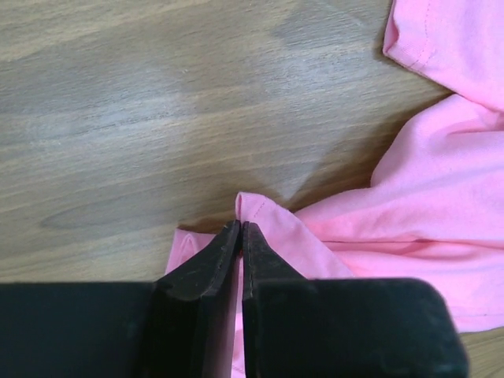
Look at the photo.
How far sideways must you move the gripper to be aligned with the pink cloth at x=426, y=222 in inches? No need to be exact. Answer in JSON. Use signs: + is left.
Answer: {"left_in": -4}
